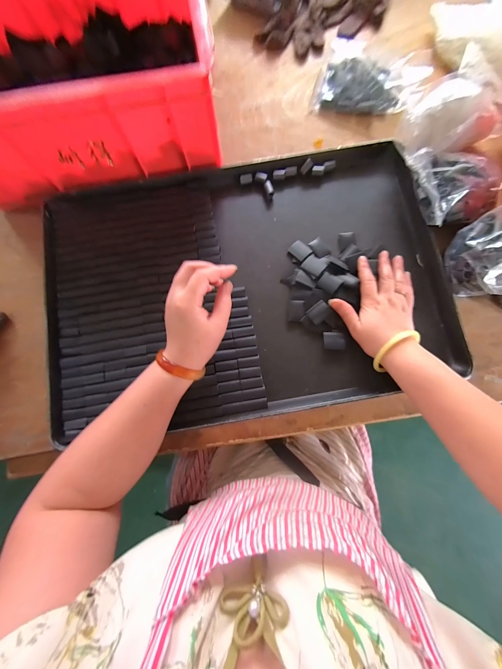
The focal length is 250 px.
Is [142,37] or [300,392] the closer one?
[300,392]

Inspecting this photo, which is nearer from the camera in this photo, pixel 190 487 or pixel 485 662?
pixel 485 662

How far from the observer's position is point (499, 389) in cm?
38.0

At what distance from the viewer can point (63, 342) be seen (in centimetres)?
36.7

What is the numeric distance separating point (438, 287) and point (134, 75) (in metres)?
0.482

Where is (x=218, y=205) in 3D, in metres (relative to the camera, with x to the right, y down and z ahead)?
(-0.053, -0.211, 0.402)

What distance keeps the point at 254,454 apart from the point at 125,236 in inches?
16.05

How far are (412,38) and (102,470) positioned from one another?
847mm

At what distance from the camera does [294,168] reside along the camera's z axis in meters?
0.407

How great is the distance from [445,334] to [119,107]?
53.9cm

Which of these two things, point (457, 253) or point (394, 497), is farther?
point (394, 497)

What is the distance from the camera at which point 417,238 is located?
0.393 metres

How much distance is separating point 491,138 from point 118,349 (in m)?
0.706

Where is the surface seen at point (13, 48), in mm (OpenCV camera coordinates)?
(-404, -486, 417)

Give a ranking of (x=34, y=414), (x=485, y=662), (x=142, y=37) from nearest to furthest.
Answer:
(x=485, y=662) → (x=34, y=414) → (x=142, y=37)

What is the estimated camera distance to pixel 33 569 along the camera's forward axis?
0.214m

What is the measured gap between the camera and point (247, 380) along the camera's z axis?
0.353 meters

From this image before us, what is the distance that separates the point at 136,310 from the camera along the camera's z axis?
1.216ft

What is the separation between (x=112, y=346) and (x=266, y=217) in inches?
12.52

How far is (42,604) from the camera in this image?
0.195m

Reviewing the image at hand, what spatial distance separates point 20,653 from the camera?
0.166 metres

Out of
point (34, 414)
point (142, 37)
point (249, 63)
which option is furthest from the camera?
point (249, 63)

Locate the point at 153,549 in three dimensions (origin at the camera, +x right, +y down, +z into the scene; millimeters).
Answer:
(-102, 224, 256)
